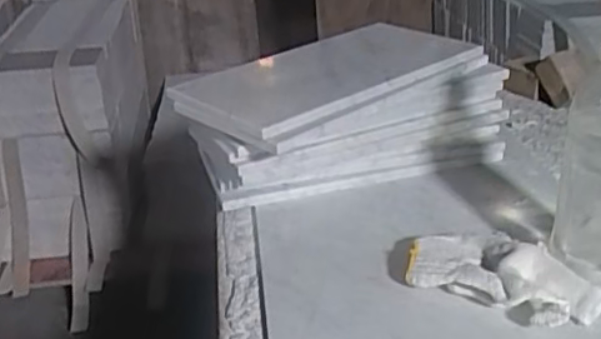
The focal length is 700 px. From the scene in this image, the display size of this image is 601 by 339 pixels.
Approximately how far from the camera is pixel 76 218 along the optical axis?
5.698 feet

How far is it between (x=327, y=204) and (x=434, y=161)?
139 mm

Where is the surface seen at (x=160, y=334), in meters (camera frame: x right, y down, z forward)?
(-0.343, 0.404, 1.717)

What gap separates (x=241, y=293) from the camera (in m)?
0.59

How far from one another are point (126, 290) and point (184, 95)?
1.14 metres

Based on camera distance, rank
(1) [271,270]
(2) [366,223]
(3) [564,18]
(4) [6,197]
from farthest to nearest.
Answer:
(3) [564,18] > (4) [6,197] > (2) [366,223] > (1) [271,270]

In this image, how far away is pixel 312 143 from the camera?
658 millimetres

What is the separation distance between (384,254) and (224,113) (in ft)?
0.63

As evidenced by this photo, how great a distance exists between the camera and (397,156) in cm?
73.6

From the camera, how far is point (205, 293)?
5.535 feet

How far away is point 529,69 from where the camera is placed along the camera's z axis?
0.94 metres

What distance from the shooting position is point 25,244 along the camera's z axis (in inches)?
66.65

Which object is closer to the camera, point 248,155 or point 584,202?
point 584,202

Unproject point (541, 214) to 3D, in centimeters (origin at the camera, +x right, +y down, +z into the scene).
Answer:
(22.3, 4.2, 65.0)

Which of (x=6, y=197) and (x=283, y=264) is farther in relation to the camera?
(x=6, y=197)

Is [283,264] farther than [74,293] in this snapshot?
No

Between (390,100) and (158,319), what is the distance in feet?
3.92

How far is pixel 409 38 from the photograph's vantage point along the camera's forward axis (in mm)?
839

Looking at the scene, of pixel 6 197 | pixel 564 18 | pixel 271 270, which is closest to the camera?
pixel 271 270

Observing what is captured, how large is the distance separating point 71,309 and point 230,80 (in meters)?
1.16

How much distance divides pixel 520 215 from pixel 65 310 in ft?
4.63

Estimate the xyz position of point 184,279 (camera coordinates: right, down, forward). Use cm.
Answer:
(-28.3, 26.8, 171.0)

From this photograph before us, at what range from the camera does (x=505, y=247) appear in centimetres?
55.8
